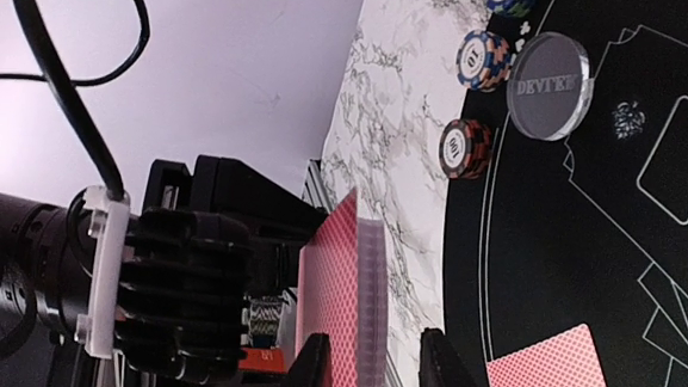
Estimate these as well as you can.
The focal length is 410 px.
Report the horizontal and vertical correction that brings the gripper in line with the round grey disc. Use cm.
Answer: 9.6 right and 2.3 up
